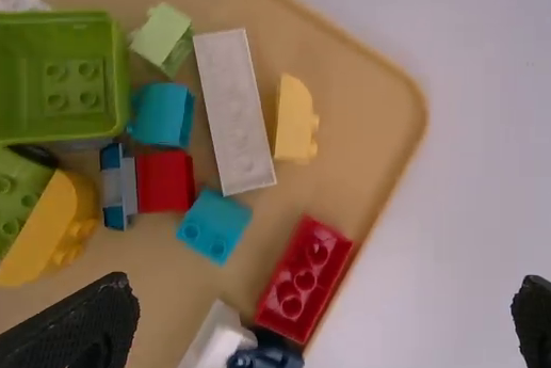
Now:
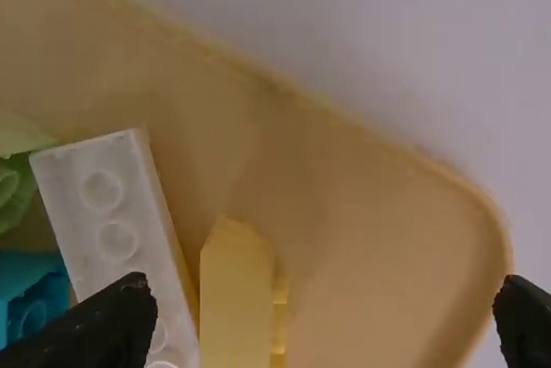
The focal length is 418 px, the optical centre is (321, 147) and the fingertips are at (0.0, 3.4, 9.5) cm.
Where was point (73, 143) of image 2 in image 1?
[212, 33]
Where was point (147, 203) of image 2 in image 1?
[246, 67]
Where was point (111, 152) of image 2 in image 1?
[231, 39]
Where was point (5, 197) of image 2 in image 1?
[180, 52]
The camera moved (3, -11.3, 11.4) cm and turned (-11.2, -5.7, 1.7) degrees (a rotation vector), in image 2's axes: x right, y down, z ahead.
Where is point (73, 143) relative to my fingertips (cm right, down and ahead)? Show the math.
Match in image 1: (212, 33)
Lens distortion: small
Corrected for the turn = (212, 33) rotated by (11.2, 5.7, -1.7) degrees = (244, -54)
Parallax in y = -54 − 143 = -197 px
Pixels from centre = -54 − 147 = -201 px
Depth = (focal length × move down − pixels from centre × move ahead) ÷ parallax = (418 × (-11.3) − (-201) × 11.4) ÷ (-197) = (-4723.4 − (-2291.4)) ÷ (-197) = -2432 ÷ (-197) = 12.3 cm
Right of the camera = (x − centre x) × depth ÷ focal length = (73 − 321) × 12.3 ÷ 418 = -7.3 cm
Down from the camera = (y − centre y) × depth ÷ focal length = (143 − 147) × 12.3 ÷ 418 = -0.1 cm
From the fingertips = (right, down, depth) − fingertips = (-7.3, -0.1, 12.3) − (0.0, 3.4, 9.5) = (-7.3, -3.5, 2.8) cm
If I closed now, would that point be between the fingertips? no
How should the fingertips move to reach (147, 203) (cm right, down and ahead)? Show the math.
Match in image 1: (246, 67)
Lens distortion: small
Corrected for the turn = (246, 67) rotated by (11.2, 5.7, -1.7) degrees = (282, -19)
Parallax in y = -19 − 203 = -222 px
Pixels from centre = -19 − 147 = -166 px
Depth = (focal length × move down − pixels from centre × move ahead) ÷ parallax = (418 × (-11.3) − (-166) × 11.4) ÷ (-222) = (-4723.4 − (-1892.4)) ÷ (-222) = -2831 ÷ (-222) = 12.8 cm
Right of the camera = (x − centre x) × depth ÷ focal length = (147 − 321) × 12.8 ÷ 418 = -5.3 cm
Down from the camera = (y − centre y) × depth ÷ focal length = (203 − 147) × 12.8 ÷ 418 = 1.7 cm
From the fingertips = (right, down, depth) − fingertips = (-5.3, 1.7, 12.8) − (0.0, 3.4, 9.5) = (-5.3, -1.7, 3.3) cm
If I closed now, would that point be between the fingertips? no
